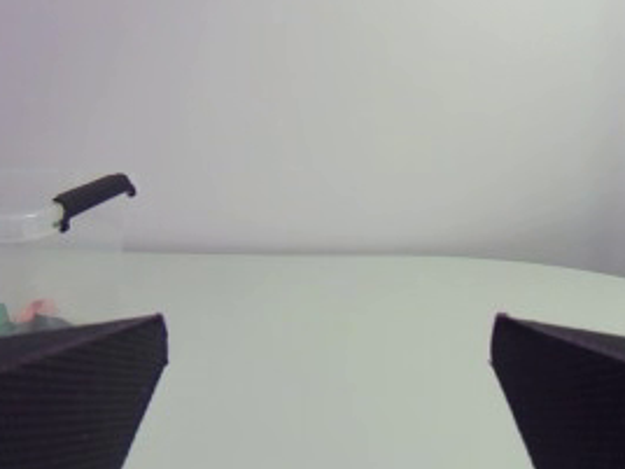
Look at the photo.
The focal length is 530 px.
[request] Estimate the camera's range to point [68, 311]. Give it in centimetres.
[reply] That's 37.8 centimetres.
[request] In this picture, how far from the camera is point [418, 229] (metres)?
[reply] Looks like 0.814 metres.
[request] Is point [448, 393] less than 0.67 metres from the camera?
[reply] Yep.
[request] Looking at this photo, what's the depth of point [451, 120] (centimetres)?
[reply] I'd estimate 76.8 centimetres.
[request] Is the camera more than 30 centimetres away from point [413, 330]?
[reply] Yep.
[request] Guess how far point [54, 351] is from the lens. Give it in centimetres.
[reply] 6.6 centimetres from the camera.
